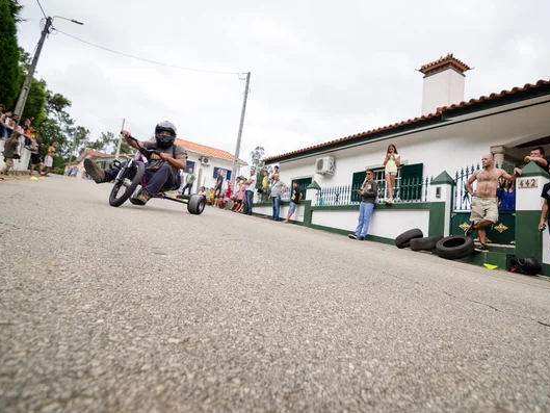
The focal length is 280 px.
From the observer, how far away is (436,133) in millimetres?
8678

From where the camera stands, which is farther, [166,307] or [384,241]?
[384,241]

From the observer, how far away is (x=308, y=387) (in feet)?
2.51

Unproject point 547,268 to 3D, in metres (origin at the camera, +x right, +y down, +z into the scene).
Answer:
(4.82, 1.10, 4.96)

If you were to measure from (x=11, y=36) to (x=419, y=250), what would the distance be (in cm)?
1945

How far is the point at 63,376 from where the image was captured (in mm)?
644

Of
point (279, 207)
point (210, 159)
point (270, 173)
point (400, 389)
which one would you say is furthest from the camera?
point (210, 159)

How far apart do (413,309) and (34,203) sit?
412 cm

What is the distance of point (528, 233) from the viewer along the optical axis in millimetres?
5176

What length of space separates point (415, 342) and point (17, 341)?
133 cm

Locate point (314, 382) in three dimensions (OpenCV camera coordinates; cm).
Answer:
(11, 49, 79)

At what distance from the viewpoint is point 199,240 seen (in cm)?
269

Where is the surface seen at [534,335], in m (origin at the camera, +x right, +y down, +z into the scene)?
(1.35, 0.67, 1.46)

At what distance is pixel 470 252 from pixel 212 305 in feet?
19.3

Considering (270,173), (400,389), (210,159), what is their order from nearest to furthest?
(400,389) → (270,173) → (210,159)

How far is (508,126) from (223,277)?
345 inches

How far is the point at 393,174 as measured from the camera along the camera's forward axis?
811 cm

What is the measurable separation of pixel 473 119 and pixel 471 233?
3374 mm

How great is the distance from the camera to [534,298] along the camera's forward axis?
2.59 m

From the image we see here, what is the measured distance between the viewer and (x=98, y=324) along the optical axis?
91 cm

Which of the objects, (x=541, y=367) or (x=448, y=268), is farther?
(x=448, y=268)

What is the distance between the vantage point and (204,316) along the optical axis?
3.62ft

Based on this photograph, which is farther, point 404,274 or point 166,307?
point 404,274
